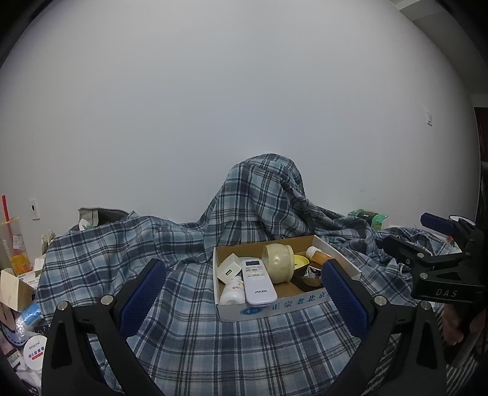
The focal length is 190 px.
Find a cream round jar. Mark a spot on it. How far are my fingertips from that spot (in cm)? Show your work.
Where the fingertips would meet: at (243, 254), depth ~ 13.1 cm
Cream round jar: at (277, 263), depth ~ 29.9 cm
Ahead = object depth - fingertip depth = 29.9 - 13.1 = 16.8 cm
Right of the fingertips ~ 5.6 cm
Down from the fingertips ~ 6.1 cm
Total distance = sqrt(ahead**2 + right**2 + down**2) = sqrt(16.8**2 + 5.6**2 + 6.1**2) = 18.7 cm
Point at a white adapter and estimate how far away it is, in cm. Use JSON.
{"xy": [229, 268], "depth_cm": 32.3}
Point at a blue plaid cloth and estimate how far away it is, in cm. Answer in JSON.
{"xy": [195, 341], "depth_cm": 19.9}
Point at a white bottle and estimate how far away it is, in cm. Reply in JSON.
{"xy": [232, 290], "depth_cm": 25.0}
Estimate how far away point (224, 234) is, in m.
0.402
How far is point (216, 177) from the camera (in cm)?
53.1
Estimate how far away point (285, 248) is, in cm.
31.7
